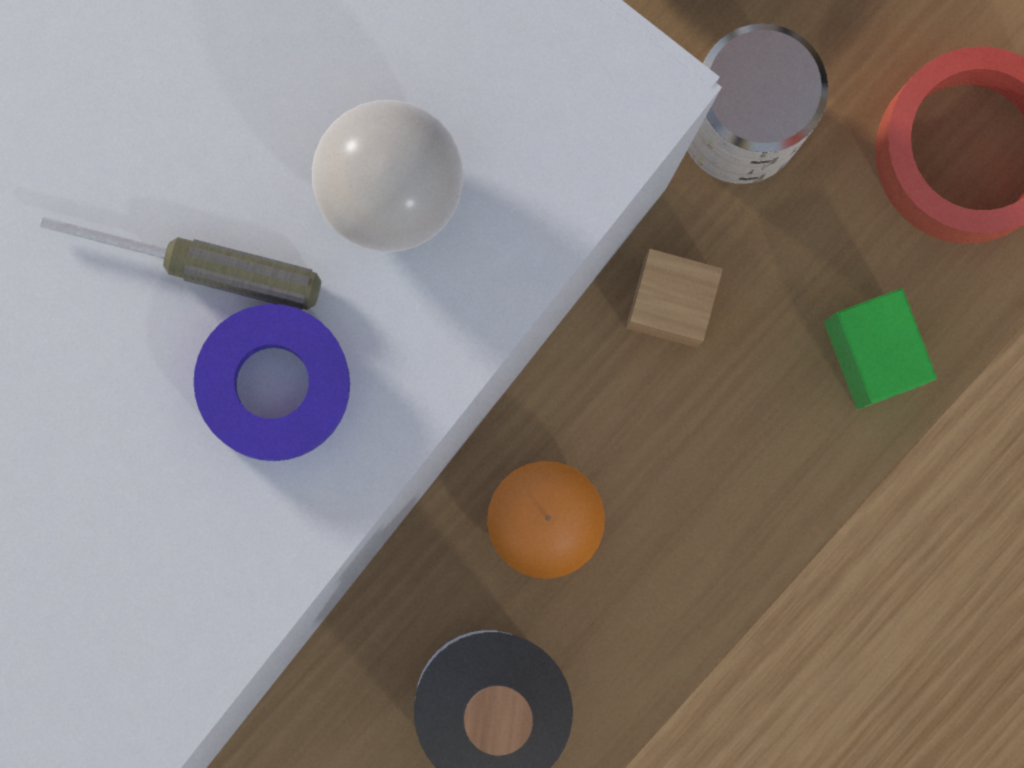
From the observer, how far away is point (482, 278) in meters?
1.321

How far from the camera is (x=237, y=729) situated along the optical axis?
162.2 cm

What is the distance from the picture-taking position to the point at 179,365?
51.75 inches

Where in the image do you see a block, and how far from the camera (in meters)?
(674, 298), 1.605 meters

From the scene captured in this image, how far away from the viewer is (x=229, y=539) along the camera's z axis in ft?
4.295

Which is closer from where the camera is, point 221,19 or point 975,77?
point 221,19

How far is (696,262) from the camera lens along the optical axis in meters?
1.607

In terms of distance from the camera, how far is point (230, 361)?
1.296 m

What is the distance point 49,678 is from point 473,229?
0.267 meters

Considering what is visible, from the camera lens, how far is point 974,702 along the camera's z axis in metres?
2.503

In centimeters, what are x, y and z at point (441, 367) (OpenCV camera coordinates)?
(-3.1, -0.7, 131.7)

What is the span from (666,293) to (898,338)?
0.408ft

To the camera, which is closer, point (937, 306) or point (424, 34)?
point (424, 34)

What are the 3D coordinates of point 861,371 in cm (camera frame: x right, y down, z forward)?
(18.4, -0.7, 159.0)

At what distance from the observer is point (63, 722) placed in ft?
4.270

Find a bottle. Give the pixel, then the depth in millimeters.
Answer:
(492, 704), 1327 millimeters

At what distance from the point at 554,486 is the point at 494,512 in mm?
36

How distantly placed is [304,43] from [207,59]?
1.69 inches
